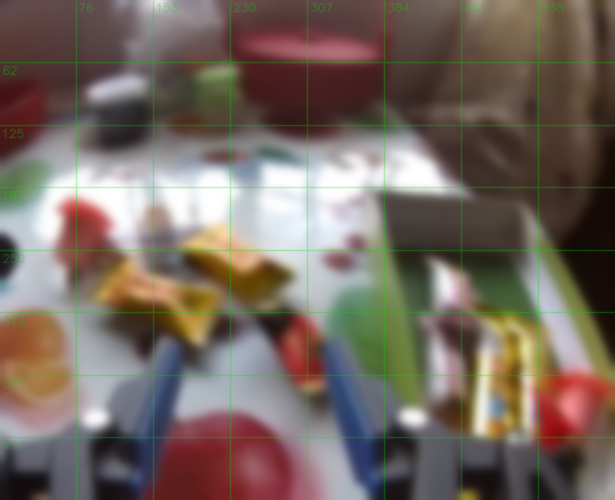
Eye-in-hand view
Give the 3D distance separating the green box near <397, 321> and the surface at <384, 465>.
About 132 mm.
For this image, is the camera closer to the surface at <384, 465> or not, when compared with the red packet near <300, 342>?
Yes.
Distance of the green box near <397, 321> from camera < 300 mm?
Yes.
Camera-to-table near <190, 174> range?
About 335 mm.
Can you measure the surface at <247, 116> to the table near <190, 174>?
About 148 mm.
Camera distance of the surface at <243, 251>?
About 238 mm.
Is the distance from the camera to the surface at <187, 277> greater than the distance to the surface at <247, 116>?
No.
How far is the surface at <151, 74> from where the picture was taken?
About 415 mm.
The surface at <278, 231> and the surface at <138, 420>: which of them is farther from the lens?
The surface at <278, 231>.
